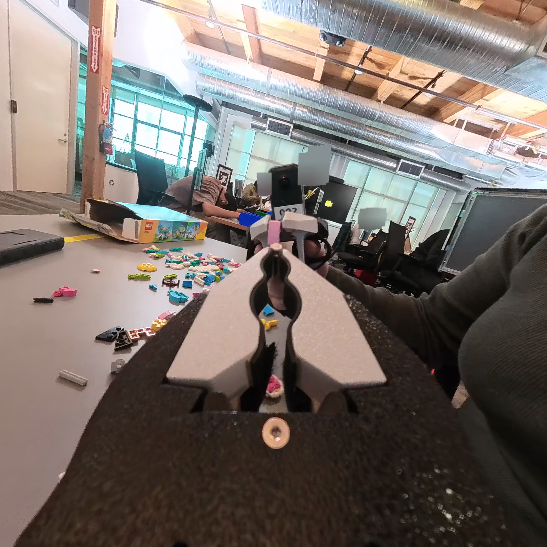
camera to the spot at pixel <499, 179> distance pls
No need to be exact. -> about 4.7 metres
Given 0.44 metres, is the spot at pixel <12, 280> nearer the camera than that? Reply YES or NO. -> YES
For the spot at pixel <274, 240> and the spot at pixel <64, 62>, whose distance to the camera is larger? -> the spot at pixel <64, 62>
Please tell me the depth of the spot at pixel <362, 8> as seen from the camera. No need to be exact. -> about 2.0 metres
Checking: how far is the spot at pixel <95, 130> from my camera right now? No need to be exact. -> about 2.9 metres
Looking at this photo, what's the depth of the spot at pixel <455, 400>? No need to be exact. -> about 0.8 metres
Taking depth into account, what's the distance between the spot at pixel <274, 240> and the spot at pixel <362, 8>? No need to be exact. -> about 3.0 metres
